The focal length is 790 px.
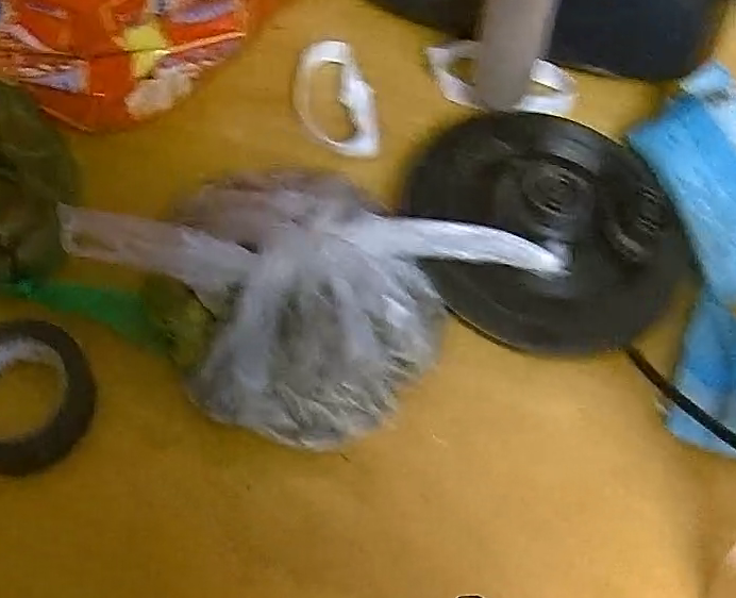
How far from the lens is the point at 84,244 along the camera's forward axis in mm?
363

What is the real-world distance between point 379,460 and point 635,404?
12.9cm

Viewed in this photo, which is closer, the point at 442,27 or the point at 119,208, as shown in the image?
the point at 119,208

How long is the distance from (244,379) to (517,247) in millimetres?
133

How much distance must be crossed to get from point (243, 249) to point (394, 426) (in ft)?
0.34

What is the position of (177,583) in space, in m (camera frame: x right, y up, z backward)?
(-0.078, -0.119, -0.311)

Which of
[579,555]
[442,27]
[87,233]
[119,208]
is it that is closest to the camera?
[579,555]

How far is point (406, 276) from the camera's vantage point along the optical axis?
1.133 feet

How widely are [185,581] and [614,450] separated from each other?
0.664ft

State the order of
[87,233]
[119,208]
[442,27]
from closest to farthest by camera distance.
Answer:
1. [87,233]
2. [119,208]
3. [442,27]

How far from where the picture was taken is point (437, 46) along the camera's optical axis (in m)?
0.49

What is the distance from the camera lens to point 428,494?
0.34 m

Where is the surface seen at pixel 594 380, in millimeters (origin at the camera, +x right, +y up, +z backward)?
(110, -36, -373)

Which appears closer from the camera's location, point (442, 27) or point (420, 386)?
point (420, 386)

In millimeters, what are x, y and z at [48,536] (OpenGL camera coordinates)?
(-138, -103, -317)

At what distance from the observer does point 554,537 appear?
0.33 m

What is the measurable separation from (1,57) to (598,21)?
1.111 feet

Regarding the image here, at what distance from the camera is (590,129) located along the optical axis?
43.3 centimetres

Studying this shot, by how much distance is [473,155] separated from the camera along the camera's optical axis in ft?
1.37

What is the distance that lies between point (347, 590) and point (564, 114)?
11.79 inches

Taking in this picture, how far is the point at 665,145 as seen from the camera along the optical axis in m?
0.42

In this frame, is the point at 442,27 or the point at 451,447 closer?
the point at 451,447

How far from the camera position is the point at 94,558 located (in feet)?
1.03
